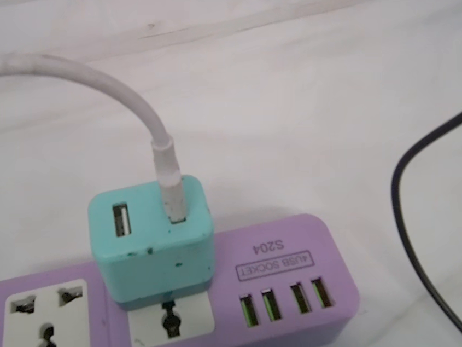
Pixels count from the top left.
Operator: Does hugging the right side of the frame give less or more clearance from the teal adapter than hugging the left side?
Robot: more
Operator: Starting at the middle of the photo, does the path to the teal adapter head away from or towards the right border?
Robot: away from
